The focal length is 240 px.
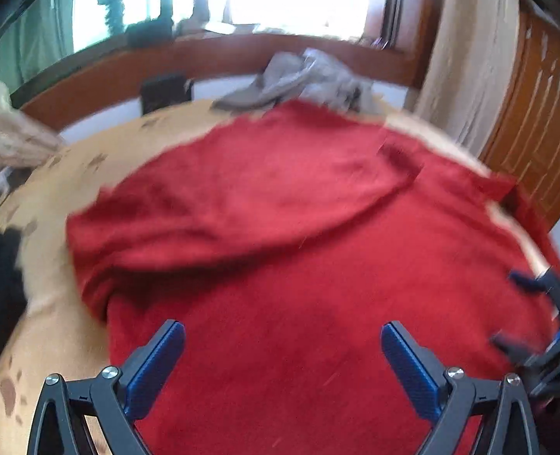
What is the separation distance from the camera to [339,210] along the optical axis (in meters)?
0.21

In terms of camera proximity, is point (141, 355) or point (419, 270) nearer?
point (141, 355)

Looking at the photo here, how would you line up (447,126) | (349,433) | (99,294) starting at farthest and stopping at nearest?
(447,126)
(99,294)
(349,433)

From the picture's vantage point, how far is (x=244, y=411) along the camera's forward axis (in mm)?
101

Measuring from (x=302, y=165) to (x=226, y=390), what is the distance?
0.730 feet

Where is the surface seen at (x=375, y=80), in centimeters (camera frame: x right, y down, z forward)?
(29.1, -46.6, 59.9)

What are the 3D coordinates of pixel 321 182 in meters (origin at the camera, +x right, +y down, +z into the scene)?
(0.040, -0.044, 0.230)

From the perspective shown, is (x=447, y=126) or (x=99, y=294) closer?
(x=99, y=294)

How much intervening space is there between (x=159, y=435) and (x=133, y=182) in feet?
0.81

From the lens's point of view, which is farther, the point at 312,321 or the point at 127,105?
the point at 127,105

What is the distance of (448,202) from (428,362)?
0.24 metres

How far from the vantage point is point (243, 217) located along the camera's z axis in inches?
7.59

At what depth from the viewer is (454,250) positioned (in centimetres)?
19.1

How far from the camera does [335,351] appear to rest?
0.13 metres

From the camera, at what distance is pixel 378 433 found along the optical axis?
0.296ft

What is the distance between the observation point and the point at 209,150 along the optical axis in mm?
279

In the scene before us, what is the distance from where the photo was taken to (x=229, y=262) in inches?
6.38

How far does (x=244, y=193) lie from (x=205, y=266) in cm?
8.4

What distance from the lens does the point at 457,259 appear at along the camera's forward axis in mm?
184

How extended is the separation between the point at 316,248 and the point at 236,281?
2.56 inches

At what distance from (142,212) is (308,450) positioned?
22.5 cm

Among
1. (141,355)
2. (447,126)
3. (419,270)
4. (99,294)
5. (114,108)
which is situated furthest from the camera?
(447,126)

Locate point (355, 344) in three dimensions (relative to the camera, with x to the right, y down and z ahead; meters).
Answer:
(0.047, 0.072, 0.131)
